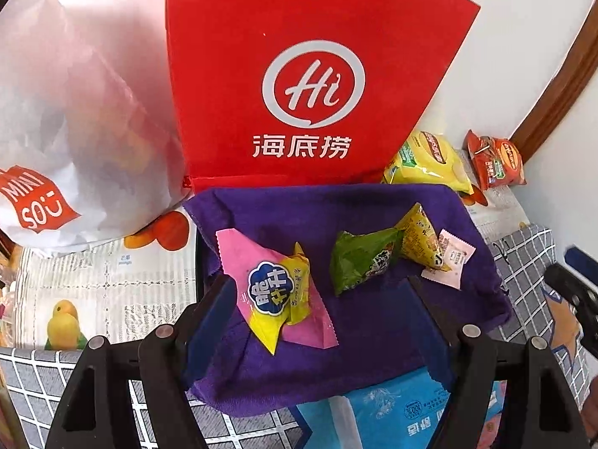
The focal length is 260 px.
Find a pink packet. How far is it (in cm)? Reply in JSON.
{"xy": [459, 251], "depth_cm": 29.0}
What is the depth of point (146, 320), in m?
0.19
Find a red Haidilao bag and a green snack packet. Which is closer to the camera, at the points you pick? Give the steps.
Red Haidilao bag: at (309, 55), depth: about 16.3 cm
Green snack packet: at (358, 257), depth: about 23.7 cm
Compare the depths: 16.3 < 23.7
Closer: red Haidilao bag
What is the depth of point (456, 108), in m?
0.39
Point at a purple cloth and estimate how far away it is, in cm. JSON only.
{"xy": [246, 381], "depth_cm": 17.4}
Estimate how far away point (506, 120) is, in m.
0.44
